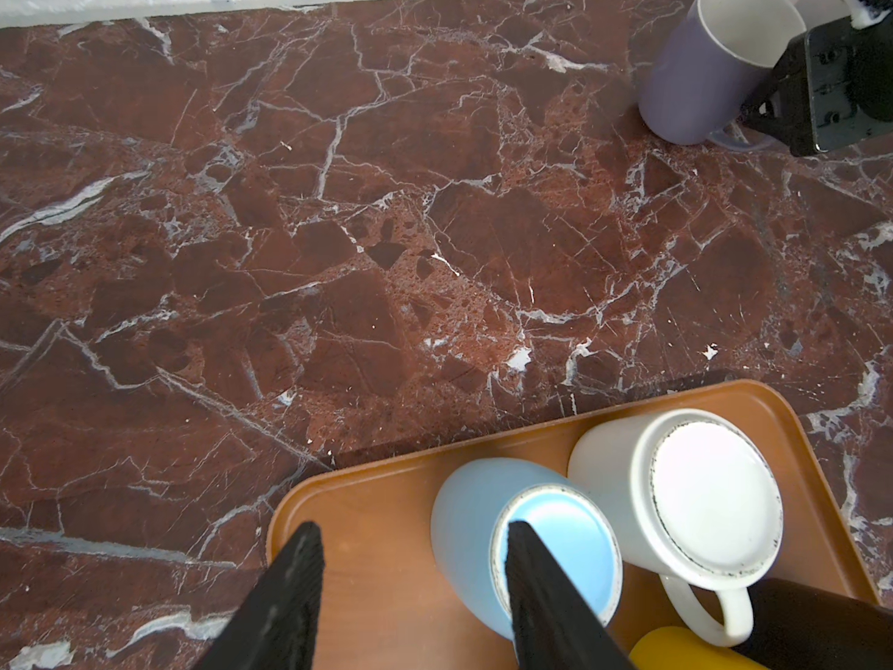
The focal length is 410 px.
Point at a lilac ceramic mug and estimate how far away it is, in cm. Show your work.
Position in the image: (743, 12)
Endpoints: (667, 40), (760, 82)
Size in the image = √((760 − 667)² + (82 − 40)²) = 102 px
Actual size ≈ 7.8 cm
Distance = focal length × actual size / size in the image = 410 × 7.8 / 102 = 31.4 cm
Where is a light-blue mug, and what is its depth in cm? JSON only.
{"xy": [496, 492], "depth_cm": 19.2}
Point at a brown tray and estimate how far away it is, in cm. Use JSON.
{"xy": [398, 627], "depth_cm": 25.0}
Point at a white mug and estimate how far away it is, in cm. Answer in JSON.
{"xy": [679, 479], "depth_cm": 21.1}
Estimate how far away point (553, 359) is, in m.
0.315
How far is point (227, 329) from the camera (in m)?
0.301
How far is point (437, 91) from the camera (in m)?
0.389
